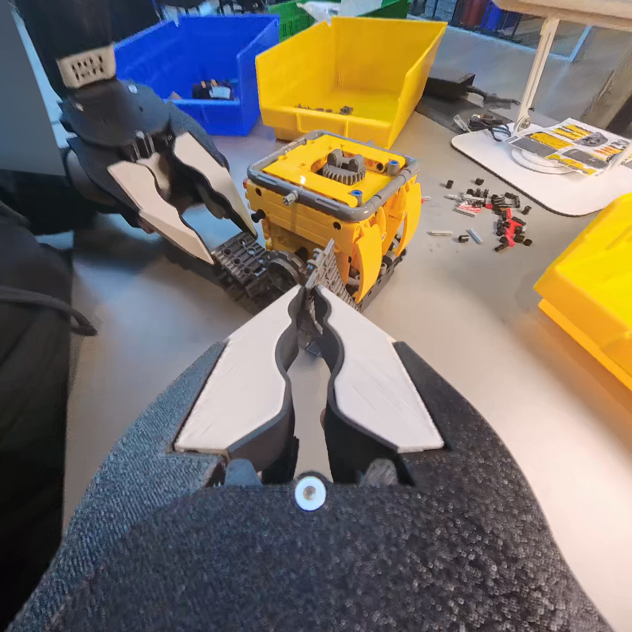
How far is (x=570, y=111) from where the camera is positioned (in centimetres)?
210.9

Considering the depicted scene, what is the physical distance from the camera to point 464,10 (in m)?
3.645

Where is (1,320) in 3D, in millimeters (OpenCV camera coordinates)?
(-227, 3, 196)

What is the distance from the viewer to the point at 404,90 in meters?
0.335

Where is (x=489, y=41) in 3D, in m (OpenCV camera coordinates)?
(2.132, -3.388, 3.382)

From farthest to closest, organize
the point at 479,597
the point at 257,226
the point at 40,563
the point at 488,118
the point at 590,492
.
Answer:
1. the point at 488,118
2. the point at 257,226
3. the point at 40,563
4. the point at 590,492
5. the point at 479,597

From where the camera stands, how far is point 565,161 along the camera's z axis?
0.372m

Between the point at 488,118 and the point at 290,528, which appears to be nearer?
the point at 290,528

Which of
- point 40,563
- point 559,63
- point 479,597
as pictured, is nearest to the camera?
point 479,597

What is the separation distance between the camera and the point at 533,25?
3.431m

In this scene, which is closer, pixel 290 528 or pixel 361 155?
pixel 290 528

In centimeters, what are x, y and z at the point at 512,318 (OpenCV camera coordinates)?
(17.5, 0.2, 24.8)

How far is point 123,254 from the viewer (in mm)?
306

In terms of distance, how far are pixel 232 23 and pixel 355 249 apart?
0.680m

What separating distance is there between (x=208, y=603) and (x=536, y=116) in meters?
0.720

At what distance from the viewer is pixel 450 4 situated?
3.740 meters

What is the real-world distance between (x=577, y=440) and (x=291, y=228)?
0.799ft

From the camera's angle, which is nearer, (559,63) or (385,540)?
(385,540)

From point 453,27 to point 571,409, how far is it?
18.672 feet

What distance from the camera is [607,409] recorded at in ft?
0.659

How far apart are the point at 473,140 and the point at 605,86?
2.359 m

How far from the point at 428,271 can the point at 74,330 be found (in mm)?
335

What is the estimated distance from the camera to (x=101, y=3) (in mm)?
160
